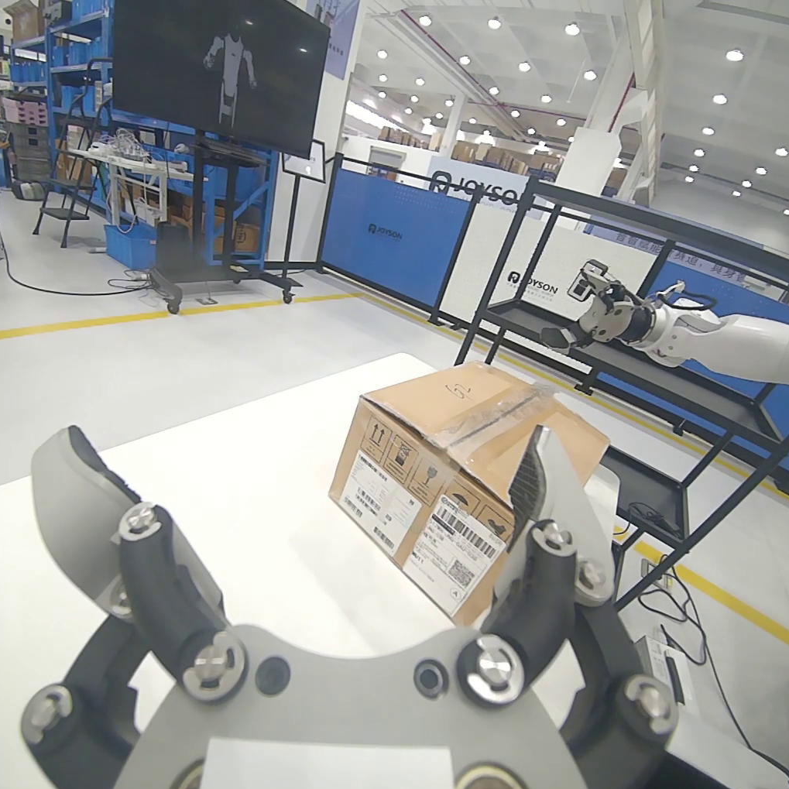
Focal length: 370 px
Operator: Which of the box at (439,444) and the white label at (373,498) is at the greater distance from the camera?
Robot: white label
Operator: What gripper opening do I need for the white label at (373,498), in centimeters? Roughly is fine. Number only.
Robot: 10
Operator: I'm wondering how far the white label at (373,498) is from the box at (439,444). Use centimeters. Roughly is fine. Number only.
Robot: 12
